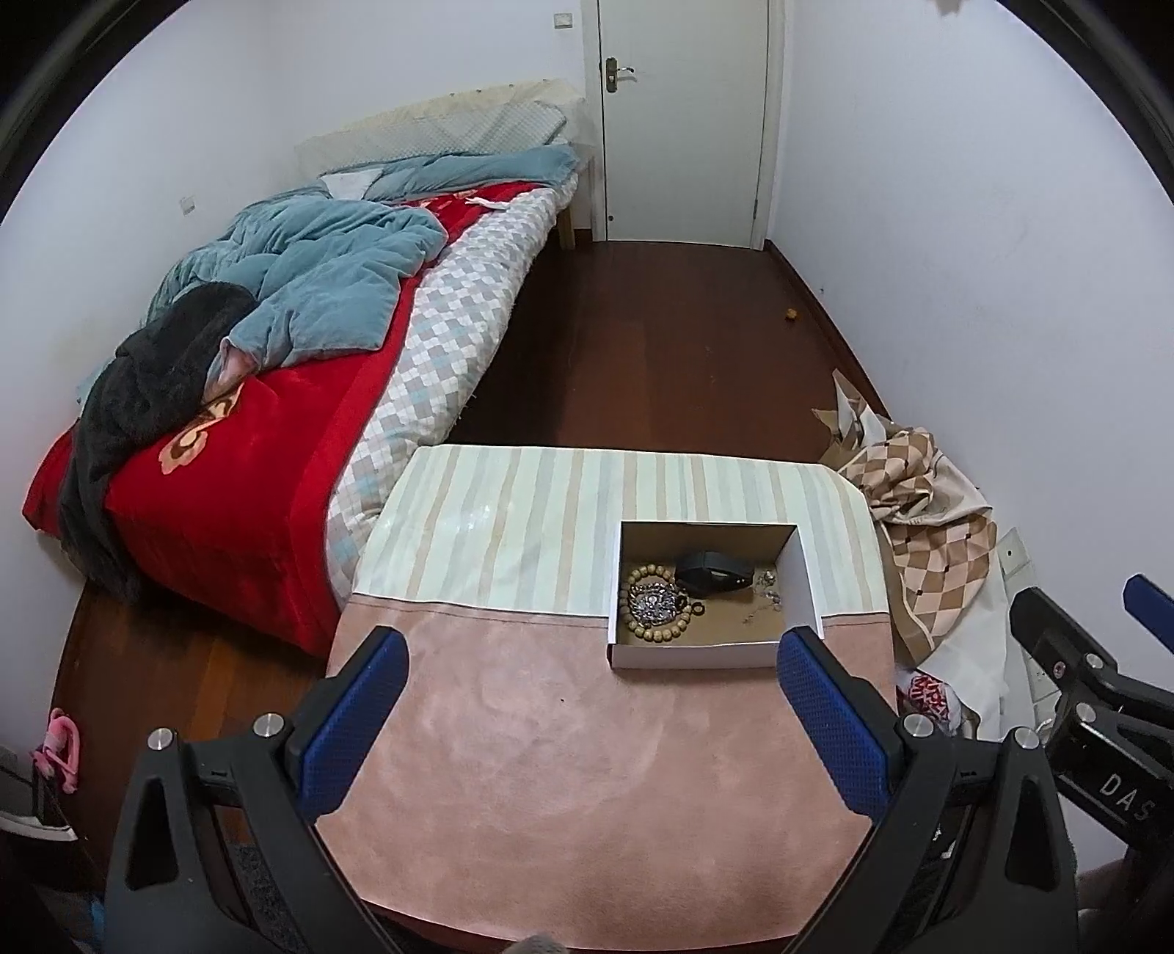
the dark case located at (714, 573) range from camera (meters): 0.418
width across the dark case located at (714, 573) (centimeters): 7.6
